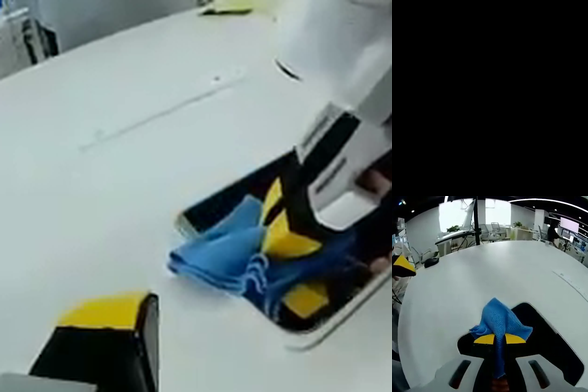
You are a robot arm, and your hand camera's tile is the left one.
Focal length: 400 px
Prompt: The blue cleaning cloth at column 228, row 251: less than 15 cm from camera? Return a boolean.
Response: false

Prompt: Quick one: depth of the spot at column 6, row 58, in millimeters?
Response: 2436 mm

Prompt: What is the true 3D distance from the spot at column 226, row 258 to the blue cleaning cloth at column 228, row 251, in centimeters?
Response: 0.5 cm

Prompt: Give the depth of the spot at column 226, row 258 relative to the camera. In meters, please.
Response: 0.257 m

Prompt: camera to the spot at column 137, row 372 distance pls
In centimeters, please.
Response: 9.1 cm

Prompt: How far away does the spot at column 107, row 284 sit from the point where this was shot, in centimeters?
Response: 30.6 cm

